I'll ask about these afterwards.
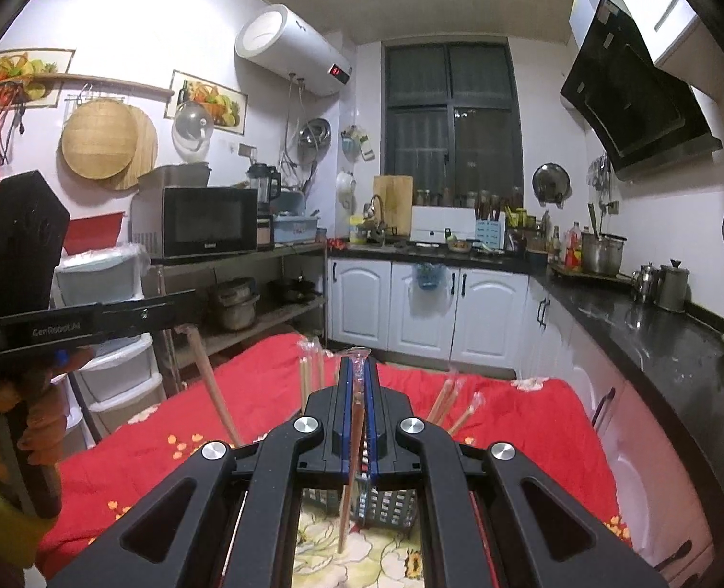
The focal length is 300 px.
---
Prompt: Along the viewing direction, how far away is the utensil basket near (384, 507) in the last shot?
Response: The utensil basket near (384, 507) in the last shot has a depth from the camera of 0.261 m.

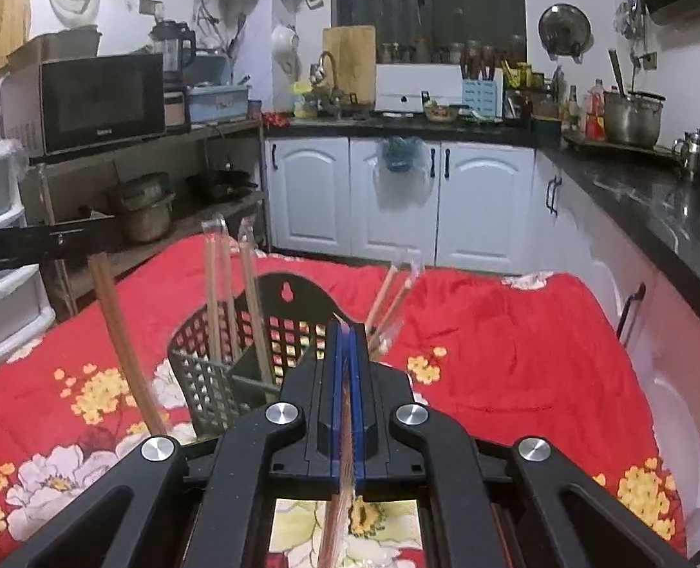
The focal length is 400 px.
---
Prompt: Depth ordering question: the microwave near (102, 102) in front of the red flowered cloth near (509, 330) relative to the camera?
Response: Nope.

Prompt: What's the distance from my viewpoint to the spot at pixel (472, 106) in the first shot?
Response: Seen from the camera, the spot at pixel (472, 106) in the first shot lies at a depth of 1.917 m.

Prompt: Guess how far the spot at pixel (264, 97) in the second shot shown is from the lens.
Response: Relative to the camera, the spot at pixel (264, 97) in the second shot shown sits at a depth of 1.955 m.

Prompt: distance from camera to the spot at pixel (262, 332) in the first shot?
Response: The distance between the lens and the spot at pixel (262, 332) in the first shot is 1.479 m.

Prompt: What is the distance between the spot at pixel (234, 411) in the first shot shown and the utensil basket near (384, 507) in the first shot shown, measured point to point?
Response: The real-world distance between the spot at pixel (234, 411) in the first shot shown and the utensil basket near (384, 507) in the first shot shown is approximately 0.343 m.

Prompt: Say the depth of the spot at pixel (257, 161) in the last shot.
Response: The distance from the camera to the spot at pixel (257, 161) in the last shot comes out to 1.818 m.

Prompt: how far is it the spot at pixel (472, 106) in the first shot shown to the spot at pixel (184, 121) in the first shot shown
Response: The direct distance between the spot at pixel (472, 106) in the first shot shown and the spot at pixel (184, 121) in the first shot shown works out to 2.079 m.

